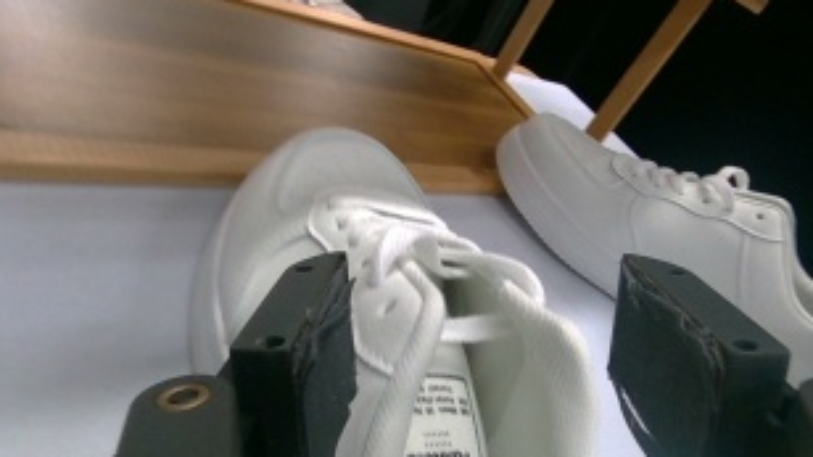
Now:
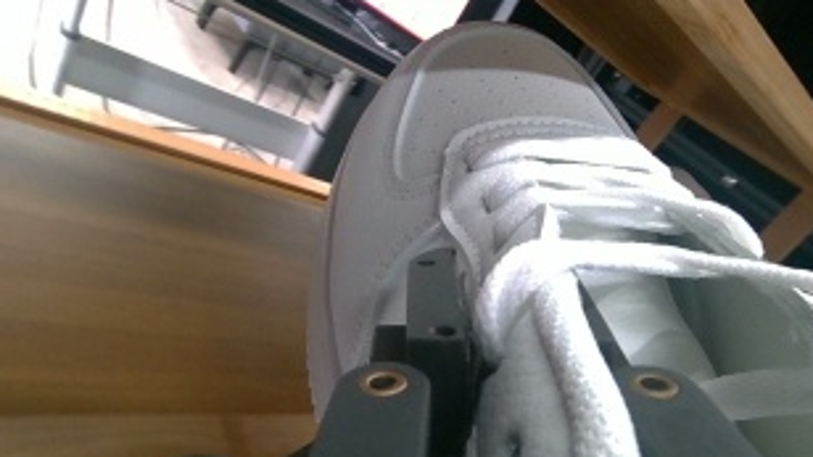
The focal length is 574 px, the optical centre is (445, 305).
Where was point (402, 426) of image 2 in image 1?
on the gripper
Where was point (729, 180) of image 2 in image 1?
out of view
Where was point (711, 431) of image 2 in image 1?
on the gripper
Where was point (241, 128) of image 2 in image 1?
out of view
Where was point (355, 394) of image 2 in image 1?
on the gripper
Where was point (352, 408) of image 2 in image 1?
on the gripper
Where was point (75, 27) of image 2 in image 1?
out of view
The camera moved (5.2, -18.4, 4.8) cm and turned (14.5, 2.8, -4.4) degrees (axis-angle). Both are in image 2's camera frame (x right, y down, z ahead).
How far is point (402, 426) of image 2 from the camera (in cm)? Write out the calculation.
In image 1: it moves with the camera, so can't triangulate
Estimated depth ≈ 6.8 cm
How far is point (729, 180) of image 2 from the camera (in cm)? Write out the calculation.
In image 1: out of view, so can't triangulate
Estimated depth ≈ 123.4 cm
